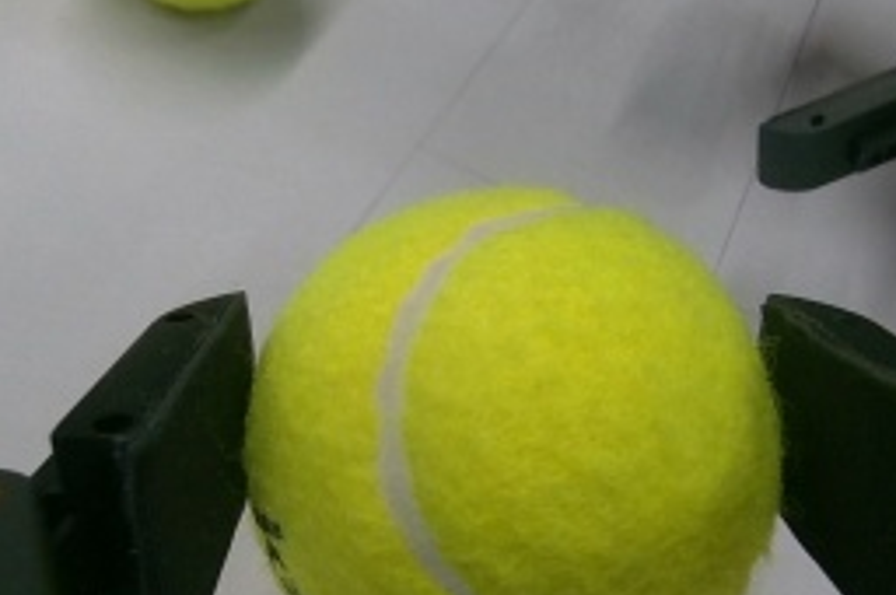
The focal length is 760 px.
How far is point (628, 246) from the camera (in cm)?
9.0
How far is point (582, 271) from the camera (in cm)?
8.6
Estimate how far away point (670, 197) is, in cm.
23.0
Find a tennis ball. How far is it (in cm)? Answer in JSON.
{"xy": [512, 439], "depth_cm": 7.8}
